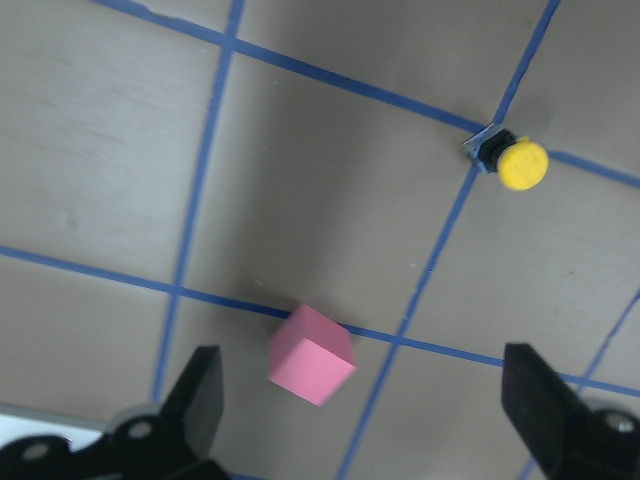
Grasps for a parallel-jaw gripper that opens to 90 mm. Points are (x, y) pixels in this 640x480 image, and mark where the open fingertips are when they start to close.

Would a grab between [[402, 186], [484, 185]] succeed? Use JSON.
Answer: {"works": false, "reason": "finger_hits_object"}

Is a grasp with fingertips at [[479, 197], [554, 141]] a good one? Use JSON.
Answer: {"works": true}

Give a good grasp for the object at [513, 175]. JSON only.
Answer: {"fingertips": [[487, 187], [532, 126]]}

